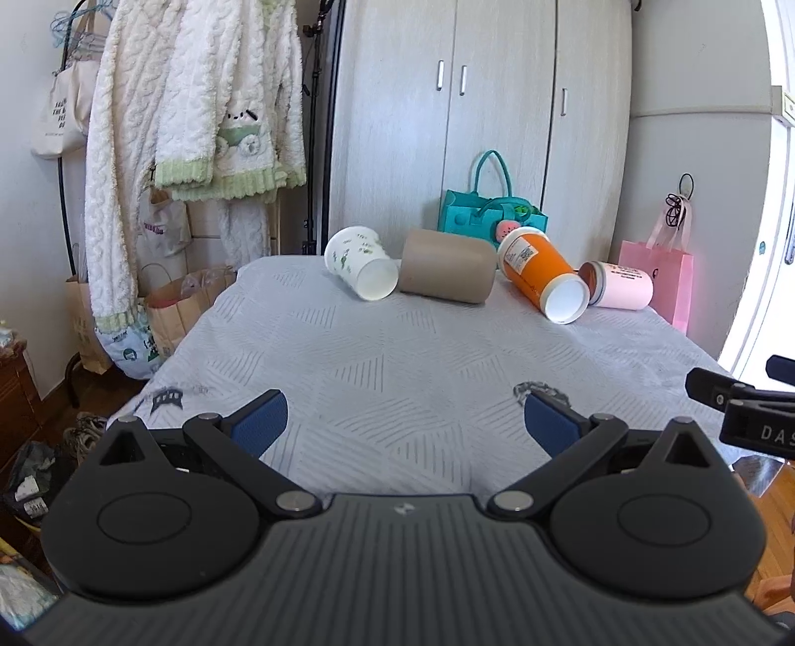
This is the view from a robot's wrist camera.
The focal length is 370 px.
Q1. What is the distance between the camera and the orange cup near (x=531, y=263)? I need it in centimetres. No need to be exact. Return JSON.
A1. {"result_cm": 42}

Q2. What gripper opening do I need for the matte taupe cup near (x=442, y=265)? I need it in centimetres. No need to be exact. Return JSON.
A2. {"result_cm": 7}

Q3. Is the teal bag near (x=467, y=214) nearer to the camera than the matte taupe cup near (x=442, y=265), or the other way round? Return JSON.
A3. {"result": "matte taupe cup"}

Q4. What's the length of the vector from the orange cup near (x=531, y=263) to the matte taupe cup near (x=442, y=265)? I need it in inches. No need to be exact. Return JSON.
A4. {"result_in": 5}

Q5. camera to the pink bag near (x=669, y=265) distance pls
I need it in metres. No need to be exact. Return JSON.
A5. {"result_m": 0.83}

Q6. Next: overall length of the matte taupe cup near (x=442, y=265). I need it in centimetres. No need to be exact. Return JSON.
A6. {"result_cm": 10}

